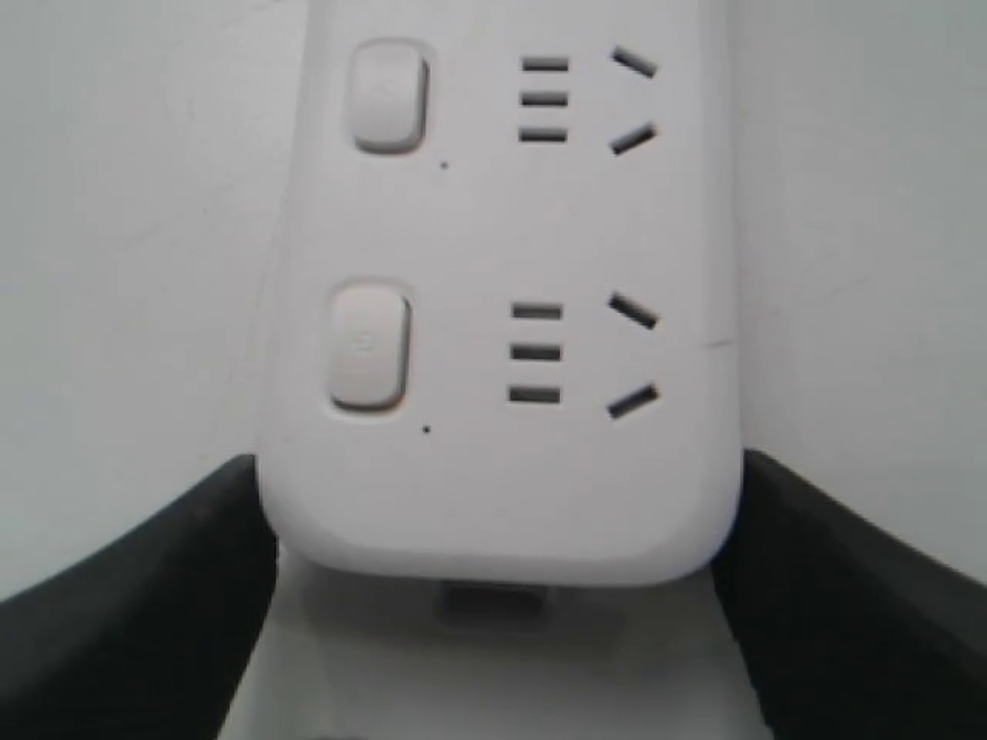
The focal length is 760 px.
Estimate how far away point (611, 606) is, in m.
0.131
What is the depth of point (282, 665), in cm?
8.9
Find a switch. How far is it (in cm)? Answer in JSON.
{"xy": [389, 70], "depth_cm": 11.0}
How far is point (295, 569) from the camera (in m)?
0.093
